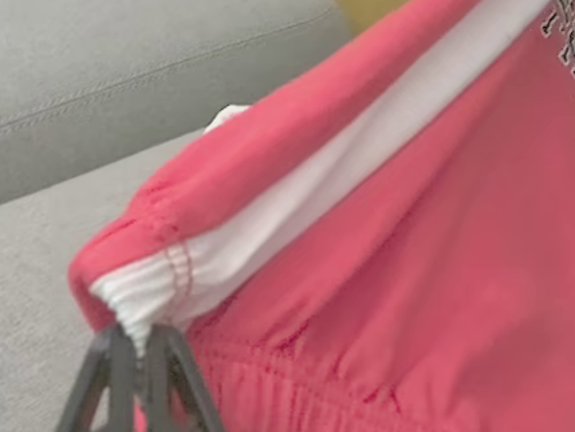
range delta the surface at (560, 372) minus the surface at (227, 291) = 5.3 centimetres
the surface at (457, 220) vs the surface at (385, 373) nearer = the surface at (385, 373)
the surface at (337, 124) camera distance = 13.9 centimetres
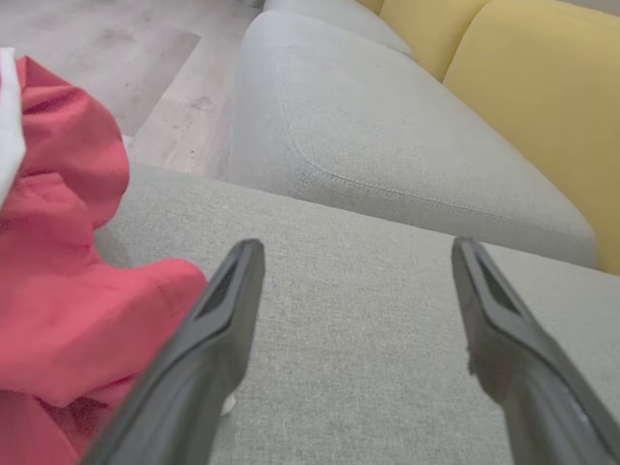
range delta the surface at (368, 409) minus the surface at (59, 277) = 4.4 centimetres
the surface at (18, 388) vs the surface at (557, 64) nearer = the surface at (18, 388)
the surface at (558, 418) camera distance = 6.2 centimetres
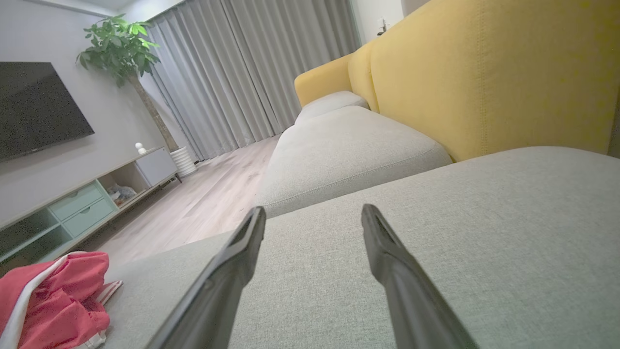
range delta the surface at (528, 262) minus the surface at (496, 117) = -27.7 centimetres
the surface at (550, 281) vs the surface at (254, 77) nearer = the surface at (550, 281)
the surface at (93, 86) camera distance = 249.5 centimetres
